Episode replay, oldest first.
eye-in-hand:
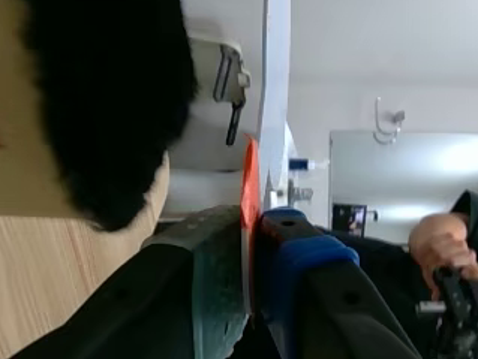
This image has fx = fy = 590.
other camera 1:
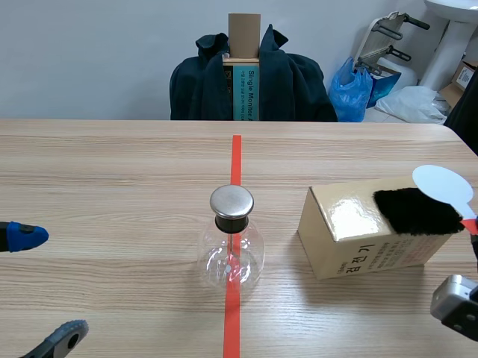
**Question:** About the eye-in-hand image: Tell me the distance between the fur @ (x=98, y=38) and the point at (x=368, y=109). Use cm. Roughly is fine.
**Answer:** about 236 centimetres

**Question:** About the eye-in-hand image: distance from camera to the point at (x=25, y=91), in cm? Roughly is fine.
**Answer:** about 12 centimetres

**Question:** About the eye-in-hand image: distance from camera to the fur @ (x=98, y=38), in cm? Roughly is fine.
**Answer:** about 12 centimetres

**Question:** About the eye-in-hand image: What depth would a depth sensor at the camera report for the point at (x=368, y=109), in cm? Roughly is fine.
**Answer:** about 240 centimetres

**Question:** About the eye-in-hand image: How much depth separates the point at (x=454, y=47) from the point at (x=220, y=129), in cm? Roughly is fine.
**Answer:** about 51 centimetres

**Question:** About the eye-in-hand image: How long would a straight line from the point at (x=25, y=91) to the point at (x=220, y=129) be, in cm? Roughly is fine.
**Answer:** about 240 centimetres

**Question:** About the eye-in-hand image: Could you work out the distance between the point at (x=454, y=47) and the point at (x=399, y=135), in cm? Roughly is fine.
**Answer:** about 47 centimetres

